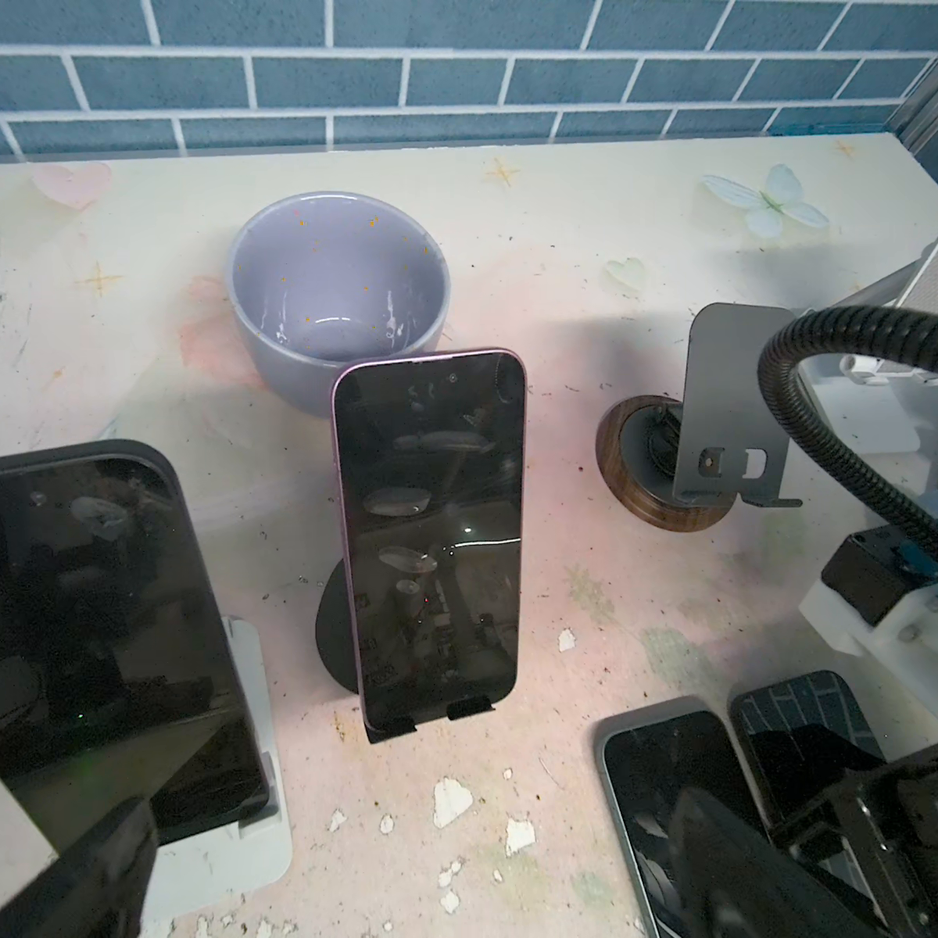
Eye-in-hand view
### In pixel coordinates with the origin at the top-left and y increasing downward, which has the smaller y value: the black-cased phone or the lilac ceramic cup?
the lilac ceramic cup

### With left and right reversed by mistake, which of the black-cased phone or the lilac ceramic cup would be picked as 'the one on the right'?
the black-cased phone

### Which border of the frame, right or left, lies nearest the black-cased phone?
left

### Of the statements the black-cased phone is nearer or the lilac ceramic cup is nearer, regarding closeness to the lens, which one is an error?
the lilac ceramic cup is nearer

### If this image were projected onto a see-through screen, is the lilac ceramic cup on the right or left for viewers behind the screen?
right

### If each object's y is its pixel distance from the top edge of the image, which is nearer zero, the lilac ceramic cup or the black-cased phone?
the lilac ceramic cup

